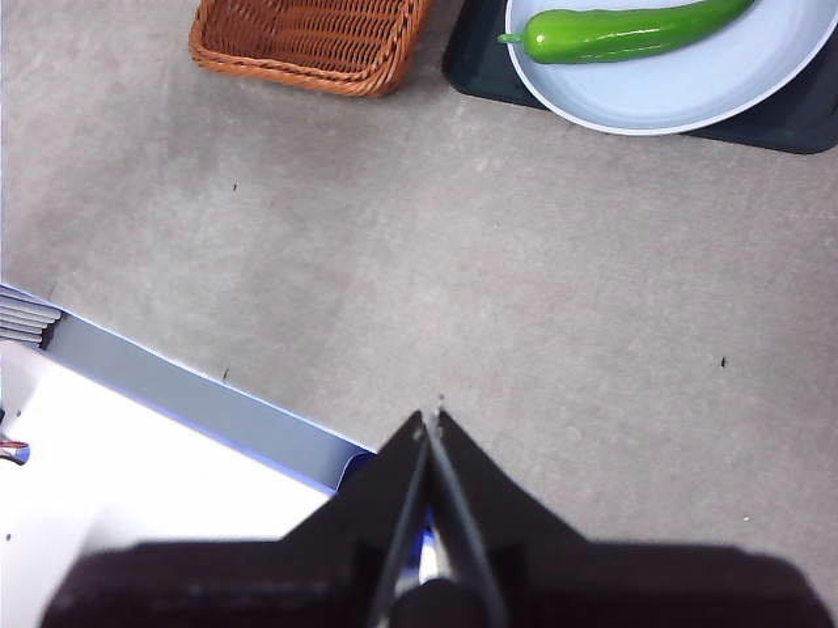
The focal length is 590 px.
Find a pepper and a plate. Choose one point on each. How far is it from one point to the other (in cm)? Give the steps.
Pepper: at (616, 32), depth ≈ 36.3 cm
Plate: at (681, 92), depth ≈ 37.0 cm
Gap in the image plane ≈ 5.5 cm
Depth gap = 37.0 - 36.3 = 0.7 cm
Straight-line distance = √(gap in the image plane² + depth gap²) = √(5.5² + 0.7²) = 5.5 cm
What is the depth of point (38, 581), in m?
0.479
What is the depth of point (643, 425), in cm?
34.4
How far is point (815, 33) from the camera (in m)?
0.332
